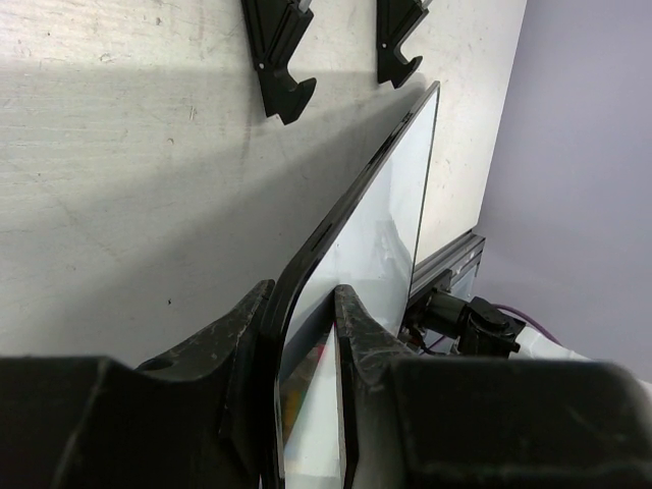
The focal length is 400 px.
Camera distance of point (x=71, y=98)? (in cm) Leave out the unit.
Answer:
16.7
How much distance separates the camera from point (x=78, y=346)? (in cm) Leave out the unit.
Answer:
20.2
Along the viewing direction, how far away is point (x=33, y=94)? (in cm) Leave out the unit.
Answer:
15.6
